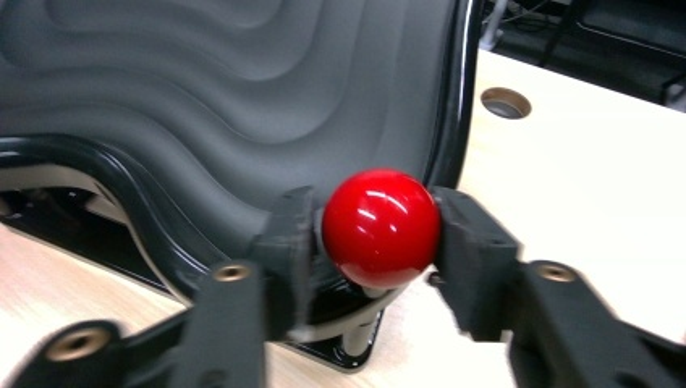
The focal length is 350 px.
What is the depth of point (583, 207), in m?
0.28
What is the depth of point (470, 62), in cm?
16.0
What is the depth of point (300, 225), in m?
0.09
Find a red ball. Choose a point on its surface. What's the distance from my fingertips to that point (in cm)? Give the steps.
Where the fingertips would meet: at (369, 220), depth ≈ 11.2 cm
Red ball: at (382, 217), depth ≈ 9.0 cm
Ahead = object depth − fingertip depth = 9.0 − 11.2 = -2.2 cm
Right of the fingertips ≈ 0.2 cm
Down from the fingertips ≈ -0.2 cm
Distance = √(ahead² + right² + down²) = √((-2.2)² + 0.2² + (-0.2)²) = 2.2 cm
